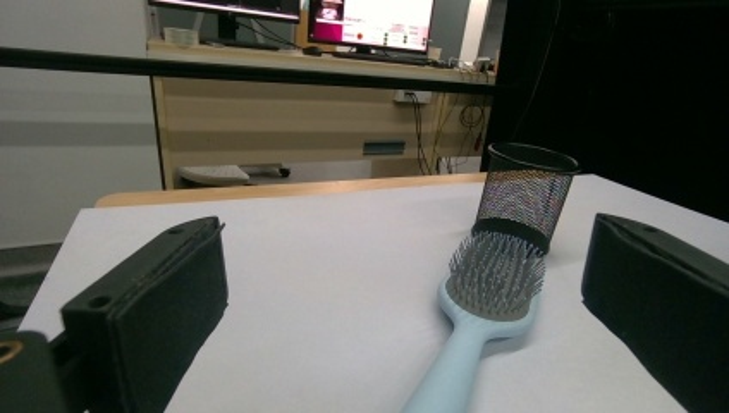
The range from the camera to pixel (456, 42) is 3.12 meters.
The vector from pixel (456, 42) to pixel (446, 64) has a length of 1.48 meters.
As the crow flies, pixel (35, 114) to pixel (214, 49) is 0.56 meters.
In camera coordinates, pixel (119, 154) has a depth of 1.24 meters.
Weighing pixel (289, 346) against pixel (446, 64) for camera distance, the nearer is pixel (289, 346).
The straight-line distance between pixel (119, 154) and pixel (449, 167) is 1.43 meters.
